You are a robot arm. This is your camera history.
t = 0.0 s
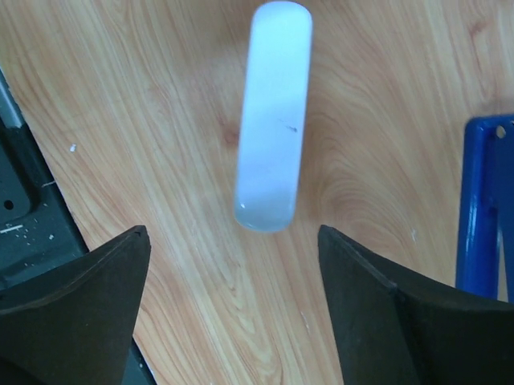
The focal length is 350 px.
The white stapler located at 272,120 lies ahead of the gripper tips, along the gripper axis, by 0.04 m.
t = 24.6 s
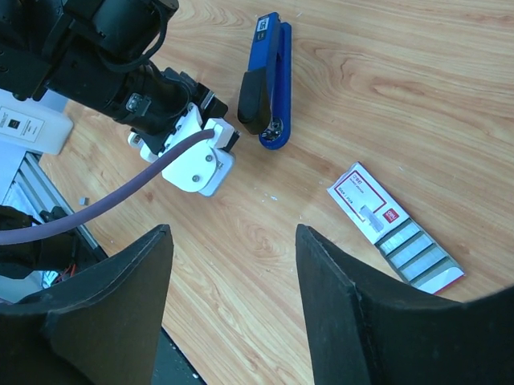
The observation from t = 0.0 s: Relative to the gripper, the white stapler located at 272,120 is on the right.
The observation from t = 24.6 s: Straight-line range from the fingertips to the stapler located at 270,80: 0.25 m.
